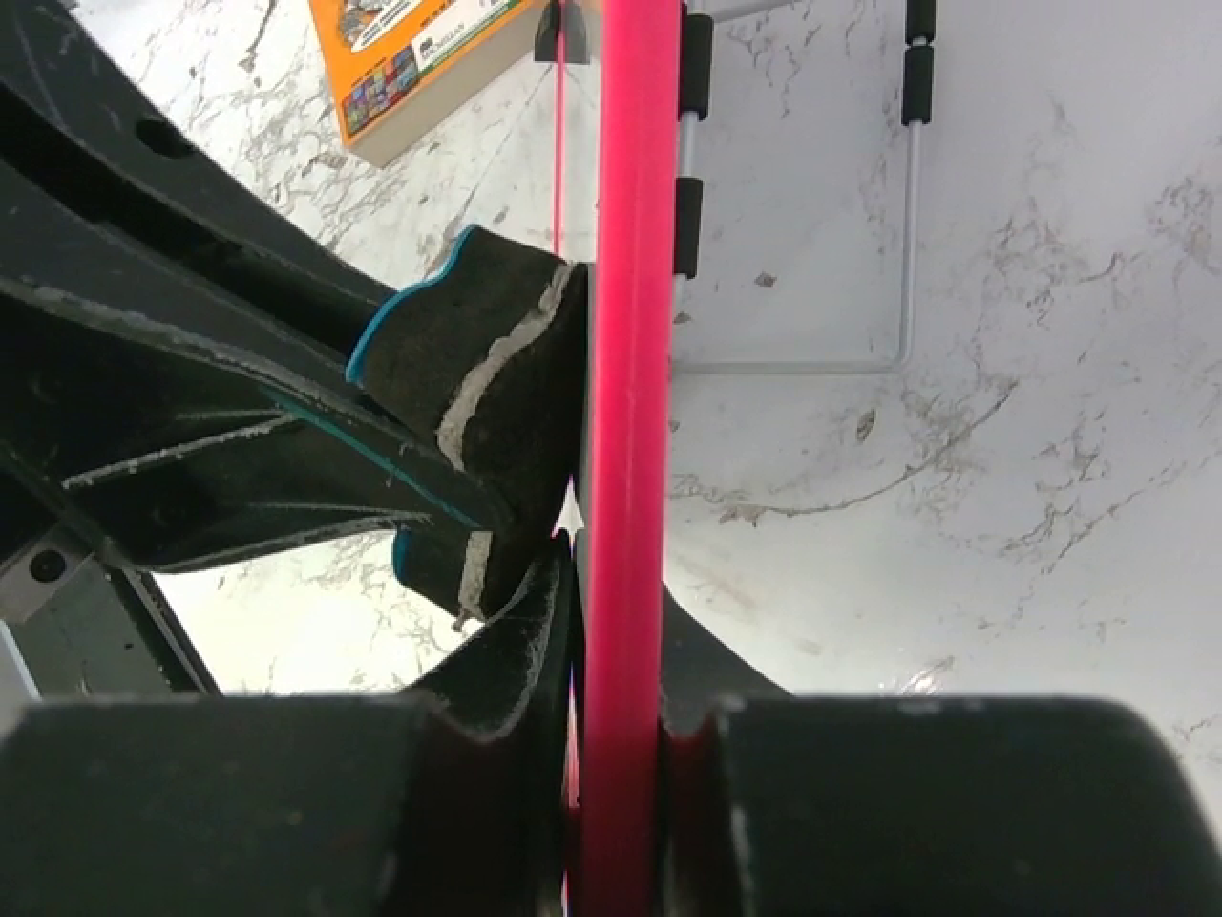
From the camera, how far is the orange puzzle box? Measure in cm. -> Roughly 40 cm.
